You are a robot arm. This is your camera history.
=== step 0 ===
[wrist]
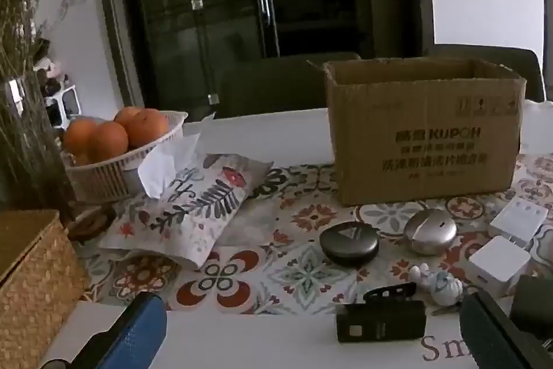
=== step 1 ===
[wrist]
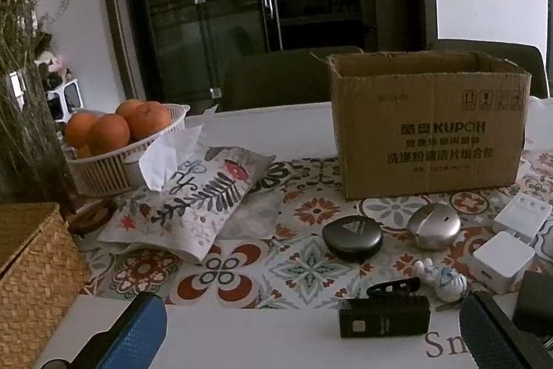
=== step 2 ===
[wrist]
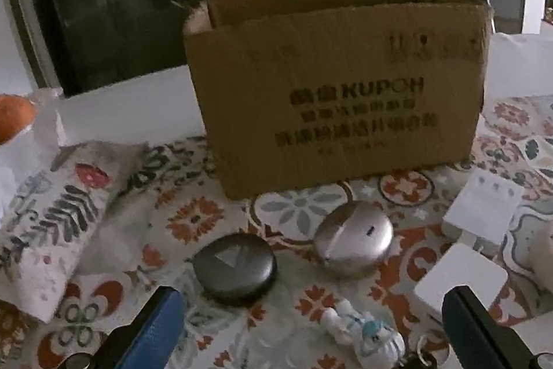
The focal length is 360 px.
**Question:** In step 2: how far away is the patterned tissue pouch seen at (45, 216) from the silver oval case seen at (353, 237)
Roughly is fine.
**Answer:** 25 cm

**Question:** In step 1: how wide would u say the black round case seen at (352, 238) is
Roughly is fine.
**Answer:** 5 cm

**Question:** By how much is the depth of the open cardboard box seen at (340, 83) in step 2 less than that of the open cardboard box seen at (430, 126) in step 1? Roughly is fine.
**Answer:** 12 cm

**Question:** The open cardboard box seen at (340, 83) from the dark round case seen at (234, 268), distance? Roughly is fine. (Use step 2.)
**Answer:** 15 cm

